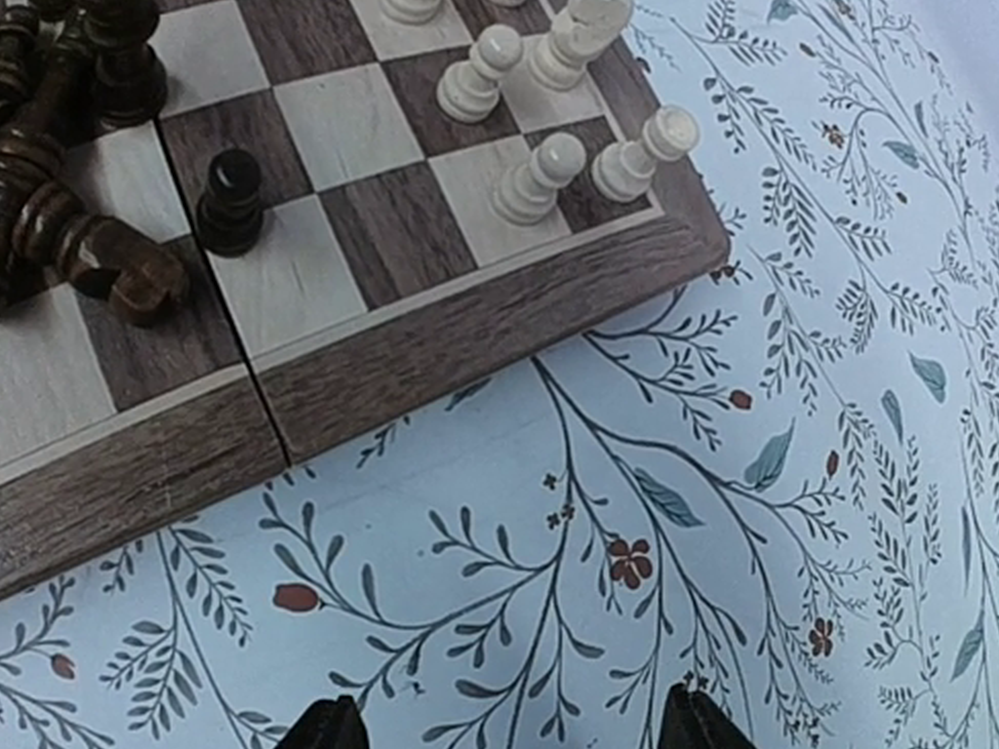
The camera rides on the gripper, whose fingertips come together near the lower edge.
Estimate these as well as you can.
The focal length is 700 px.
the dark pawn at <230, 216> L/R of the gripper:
left
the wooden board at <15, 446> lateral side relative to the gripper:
left
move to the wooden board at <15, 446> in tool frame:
3.9 inches left, 0.9 inches up, 1.5 inches forward
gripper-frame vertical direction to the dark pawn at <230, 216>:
up
